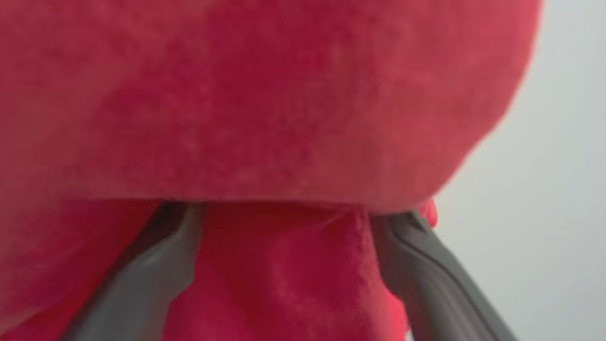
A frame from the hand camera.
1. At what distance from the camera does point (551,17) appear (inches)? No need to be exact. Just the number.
18
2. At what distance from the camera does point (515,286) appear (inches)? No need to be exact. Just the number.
21
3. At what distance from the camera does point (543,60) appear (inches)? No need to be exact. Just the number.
18
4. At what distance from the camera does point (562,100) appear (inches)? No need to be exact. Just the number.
18
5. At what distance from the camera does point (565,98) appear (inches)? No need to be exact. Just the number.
18
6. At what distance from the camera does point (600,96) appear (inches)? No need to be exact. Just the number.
18
